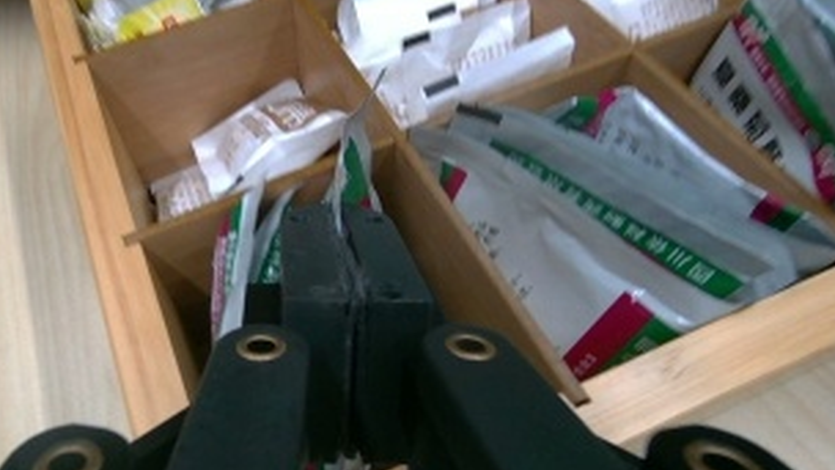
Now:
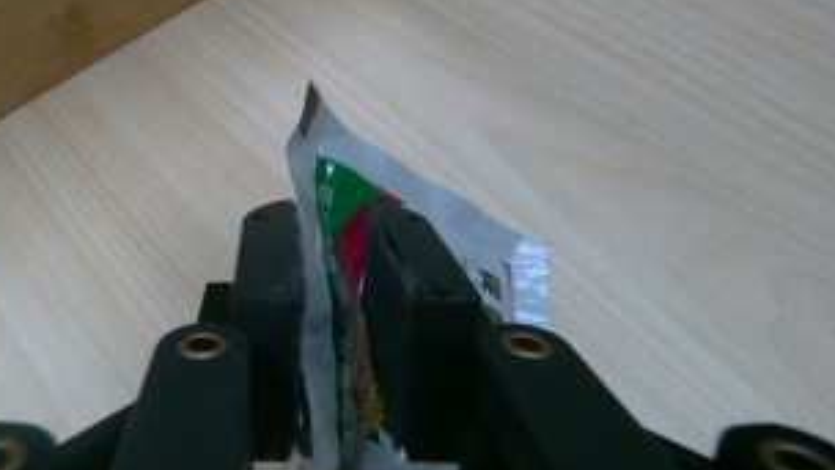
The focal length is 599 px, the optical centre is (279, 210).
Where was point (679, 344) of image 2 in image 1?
out of view
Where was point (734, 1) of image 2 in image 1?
out of view
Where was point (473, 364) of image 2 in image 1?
on the gripper
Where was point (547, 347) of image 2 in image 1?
on the gripper
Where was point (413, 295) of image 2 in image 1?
on the gripper
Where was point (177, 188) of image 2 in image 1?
out of view
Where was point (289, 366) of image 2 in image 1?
on the gripper
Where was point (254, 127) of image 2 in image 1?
out of view
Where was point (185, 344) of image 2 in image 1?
on the gripper
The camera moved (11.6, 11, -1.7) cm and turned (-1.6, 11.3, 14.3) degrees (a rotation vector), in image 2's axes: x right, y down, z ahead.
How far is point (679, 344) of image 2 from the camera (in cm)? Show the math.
Match in image 1: out of view, so can't triangulate
Estimated depth ≈ 13.7 cm
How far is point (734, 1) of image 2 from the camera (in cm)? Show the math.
Match in image 1: out of view, so can't triangulate
Estimated depth ≈ 19.3 cm
